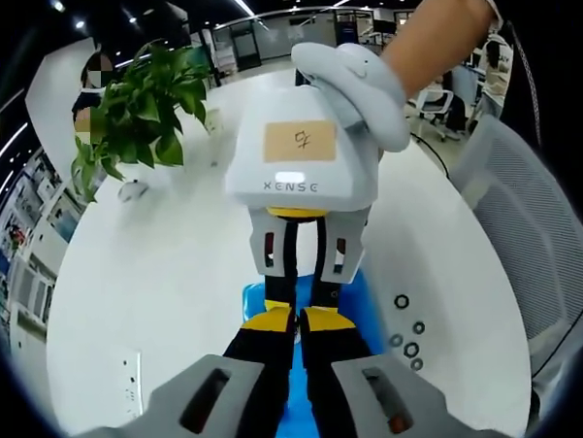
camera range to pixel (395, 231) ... 26.9 centimetres
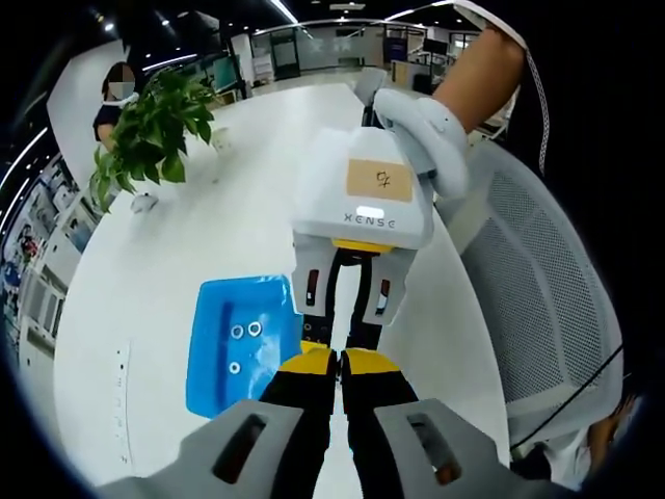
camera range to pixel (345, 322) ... 26.1 centimetres
